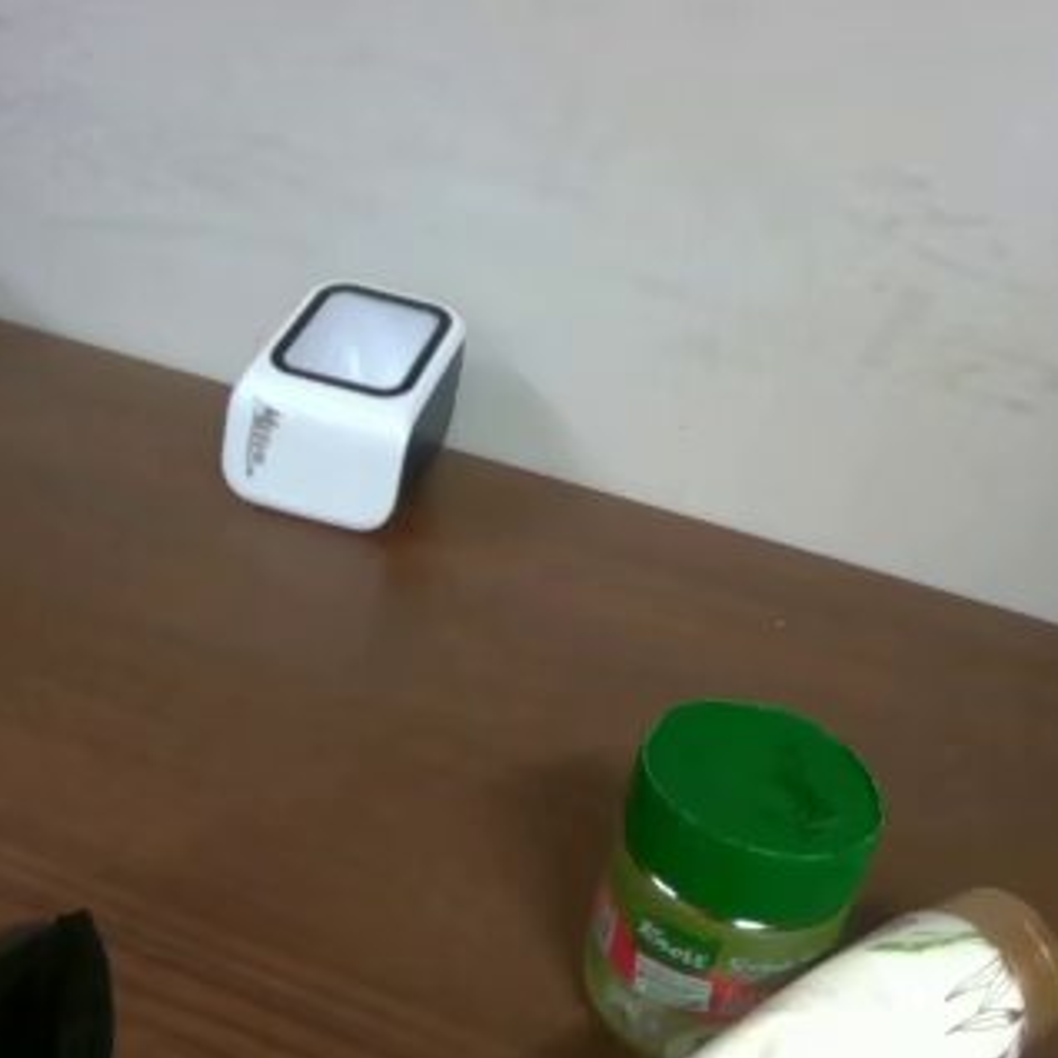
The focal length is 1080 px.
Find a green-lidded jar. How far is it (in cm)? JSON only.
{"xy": [753, 813], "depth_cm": 26.6}
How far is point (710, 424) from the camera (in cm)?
60.9
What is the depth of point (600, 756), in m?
0.419
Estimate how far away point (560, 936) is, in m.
0.335
